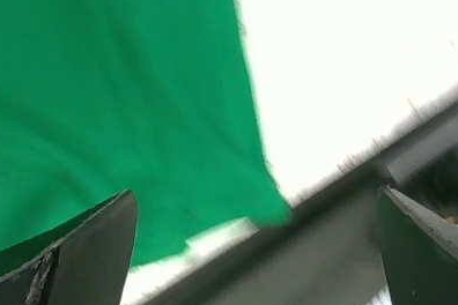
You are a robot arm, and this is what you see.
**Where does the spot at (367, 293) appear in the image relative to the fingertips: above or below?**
In the image, the spot at (367, 293) is below the fingertips.

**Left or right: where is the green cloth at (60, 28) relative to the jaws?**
Left, no doubt.

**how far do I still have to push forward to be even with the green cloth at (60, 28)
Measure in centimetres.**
About 12.8 centimetres along the axis.

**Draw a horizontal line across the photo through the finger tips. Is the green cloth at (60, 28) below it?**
No.

